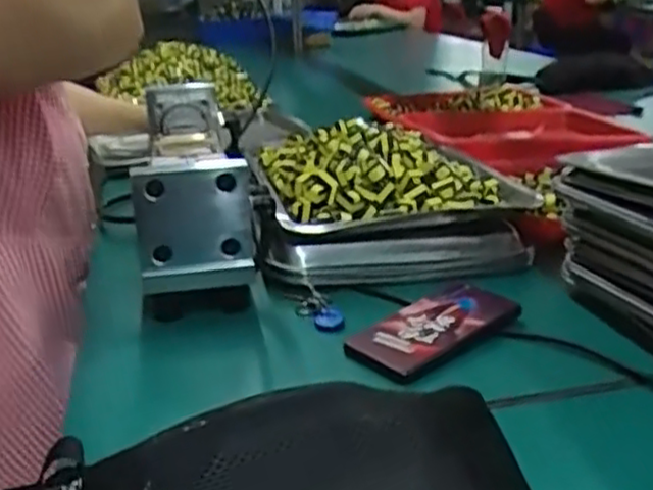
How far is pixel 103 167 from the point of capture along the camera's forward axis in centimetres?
123.1

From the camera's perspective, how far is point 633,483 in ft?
1.75

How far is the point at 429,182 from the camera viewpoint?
0.80 metres

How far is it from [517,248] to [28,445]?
0.55 meters

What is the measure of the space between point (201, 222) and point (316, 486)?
1.155 ft

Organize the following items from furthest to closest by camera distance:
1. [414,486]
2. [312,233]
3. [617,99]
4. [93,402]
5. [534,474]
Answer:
[617,99]
[312,233]
[93,402]
[534,474]
[414,486]

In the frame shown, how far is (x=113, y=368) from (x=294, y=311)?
0.557 ft

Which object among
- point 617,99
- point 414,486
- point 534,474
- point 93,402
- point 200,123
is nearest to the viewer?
point 414,486

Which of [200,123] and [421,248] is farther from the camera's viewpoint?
[200,123]

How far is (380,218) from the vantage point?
2.528 feet

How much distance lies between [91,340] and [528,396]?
0.38 m

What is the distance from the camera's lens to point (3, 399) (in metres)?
0.74

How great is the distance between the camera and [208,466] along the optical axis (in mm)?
374

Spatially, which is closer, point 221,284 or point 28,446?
point 221,284

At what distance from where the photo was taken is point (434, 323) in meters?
0.63

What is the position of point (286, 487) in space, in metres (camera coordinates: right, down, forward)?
(-0.020, 0.121, 0.365)

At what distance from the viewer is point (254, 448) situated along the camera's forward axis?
14.94 inches

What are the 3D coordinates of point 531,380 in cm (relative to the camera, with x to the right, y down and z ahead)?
(15.9, 10.5, 57.0)

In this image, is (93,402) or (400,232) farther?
(400,232)

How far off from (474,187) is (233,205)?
298mm

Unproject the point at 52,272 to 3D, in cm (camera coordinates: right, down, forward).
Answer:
(-28.4, 2.8, 75.3)

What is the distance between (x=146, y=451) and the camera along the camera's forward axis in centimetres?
37.6
